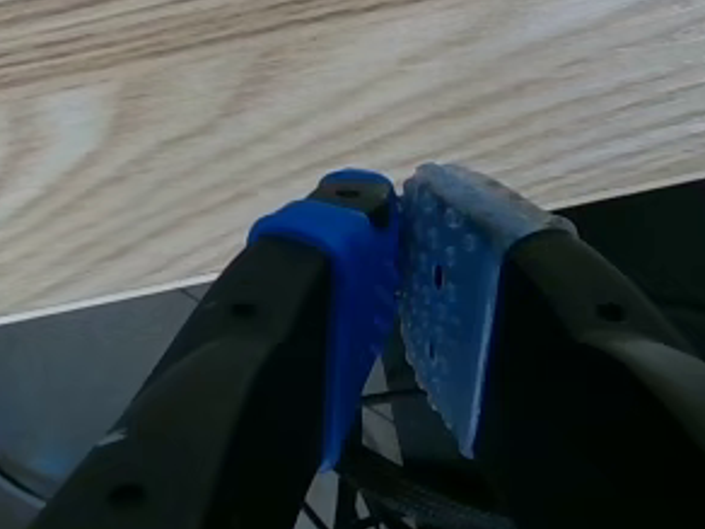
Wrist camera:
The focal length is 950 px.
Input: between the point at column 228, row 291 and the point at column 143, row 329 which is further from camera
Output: the point at column 143, row 329
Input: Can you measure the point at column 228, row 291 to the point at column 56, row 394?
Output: about 77.5 cm
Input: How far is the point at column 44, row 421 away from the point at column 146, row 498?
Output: about 80.6 cm
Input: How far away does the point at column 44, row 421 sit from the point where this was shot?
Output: about 82.5 cm
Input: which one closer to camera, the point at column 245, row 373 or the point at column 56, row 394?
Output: the point at column 245, row 373
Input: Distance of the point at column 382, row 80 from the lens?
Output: about 15.0 cm
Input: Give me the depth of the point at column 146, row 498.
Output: about 6.8 cm
